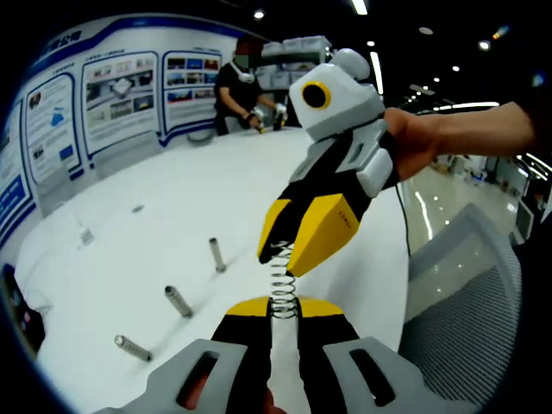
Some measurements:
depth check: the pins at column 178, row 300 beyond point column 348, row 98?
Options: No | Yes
Yes
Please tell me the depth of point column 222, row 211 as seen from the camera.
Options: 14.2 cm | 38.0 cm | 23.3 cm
38.0 cm
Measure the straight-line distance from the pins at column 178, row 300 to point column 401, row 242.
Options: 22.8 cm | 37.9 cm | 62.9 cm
37.9 cm
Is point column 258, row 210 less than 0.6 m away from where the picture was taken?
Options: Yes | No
Yes
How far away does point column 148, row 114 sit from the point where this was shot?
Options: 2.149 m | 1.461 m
1.461 m
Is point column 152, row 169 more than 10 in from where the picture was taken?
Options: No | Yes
Yes
